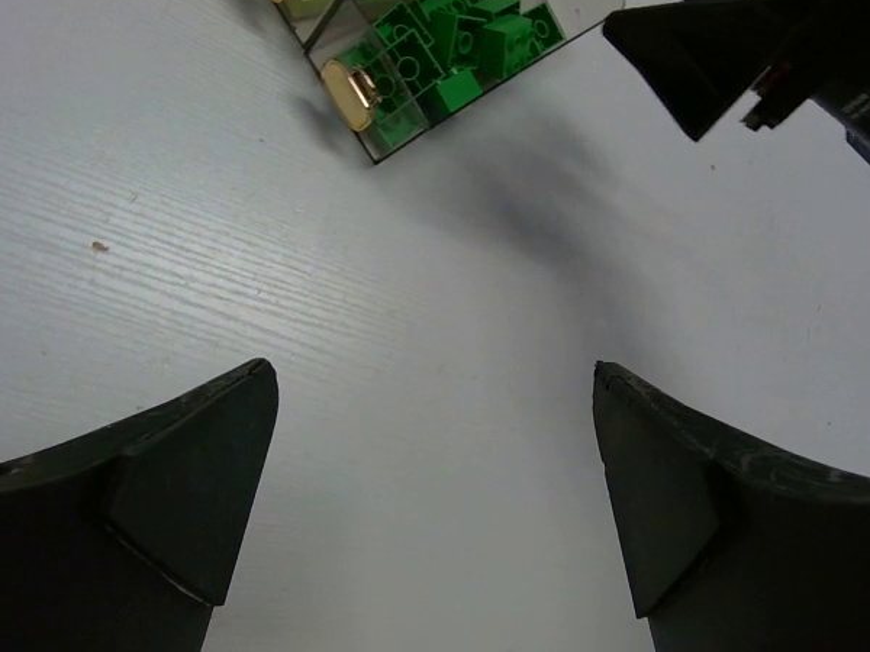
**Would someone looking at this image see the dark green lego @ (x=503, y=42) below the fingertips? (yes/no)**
No

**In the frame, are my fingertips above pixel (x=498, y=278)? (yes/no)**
No

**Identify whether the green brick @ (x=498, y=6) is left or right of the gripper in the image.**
right

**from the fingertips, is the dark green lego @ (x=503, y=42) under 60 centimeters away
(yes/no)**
Yes

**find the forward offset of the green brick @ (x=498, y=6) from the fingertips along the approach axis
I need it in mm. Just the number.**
316

